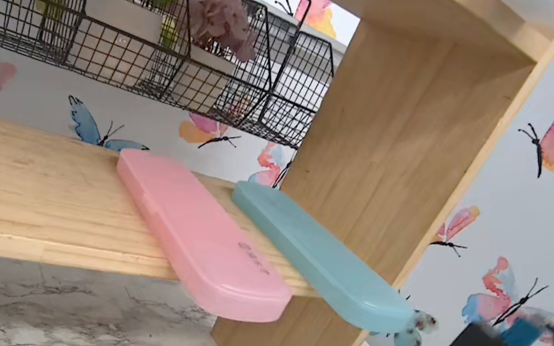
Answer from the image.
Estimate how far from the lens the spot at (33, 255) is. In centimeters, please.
~23.6 cm
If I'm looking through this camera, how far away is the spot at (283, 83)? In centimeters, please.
~69.3 cm
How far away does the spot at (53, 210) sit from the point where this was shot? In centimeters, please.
~27.3 cm
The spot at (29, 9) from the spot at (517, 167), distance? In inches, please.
~29.1 in
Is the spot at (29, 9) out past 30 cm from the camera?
yep
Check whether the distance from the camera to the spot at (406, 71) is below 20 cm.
nope
